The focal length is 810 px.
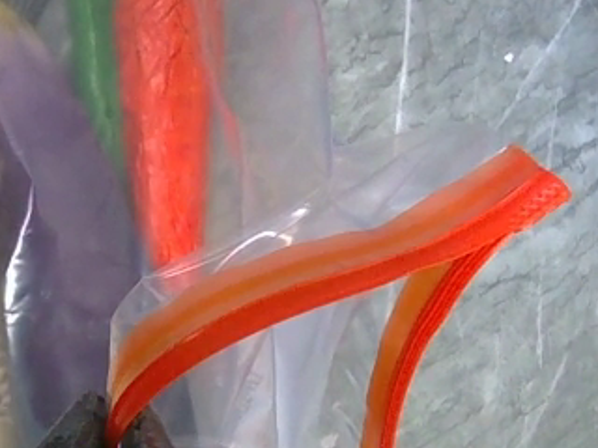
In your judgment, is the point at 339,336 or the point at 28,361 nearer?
the point at 28,361

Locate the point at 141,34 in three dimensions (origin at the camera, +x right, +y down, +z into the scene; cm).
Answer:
(-4.7, -5.6, 24.0)

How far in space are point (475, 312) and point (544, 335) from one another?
3.9cm

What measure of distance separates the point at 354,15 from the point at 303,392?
143 mm

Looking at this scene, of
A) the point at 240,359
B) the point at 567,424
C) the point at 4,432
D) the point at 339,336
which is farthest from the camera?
the point at 567,424

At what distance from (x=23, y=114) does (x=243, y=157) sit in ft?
0.300

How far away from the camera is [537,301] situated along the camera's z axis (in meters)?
0.370

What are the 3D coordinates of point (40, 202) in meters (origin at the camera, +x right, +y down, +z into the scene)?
(-0.072, -0.006, 0.219)

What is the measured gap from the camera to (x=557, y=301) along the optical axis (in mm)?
375

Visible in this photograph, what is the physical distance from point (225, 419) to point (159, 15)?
0.466 feet

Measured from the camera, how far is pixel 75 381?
0.732 feet

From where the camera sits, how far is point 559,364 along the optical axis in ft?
1.240

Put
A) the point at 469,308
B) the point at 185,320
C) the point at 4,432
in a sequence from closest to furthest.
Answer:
the point at 185,320 < the point at 4,432 < the point at 469,308

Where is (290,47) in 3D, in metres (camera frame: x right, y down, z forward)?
(-0.005, -0.064, 0.309)

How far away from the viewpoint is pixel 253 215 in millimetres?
289

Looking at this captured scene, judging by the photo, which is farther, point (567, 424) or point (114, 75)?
point (567, 424)

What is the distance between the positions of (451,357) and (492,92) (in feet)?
0.358

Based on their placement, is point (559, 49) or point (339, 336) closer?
point (339, 336)

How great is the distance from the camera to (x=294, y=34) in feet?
1.015

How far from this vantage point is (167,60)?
0.790ft

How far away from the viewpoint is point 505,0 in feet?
1.152

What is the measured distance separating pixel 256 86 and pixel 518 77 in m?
0.116

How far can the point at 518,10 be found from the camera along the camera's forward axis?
13.97 inches
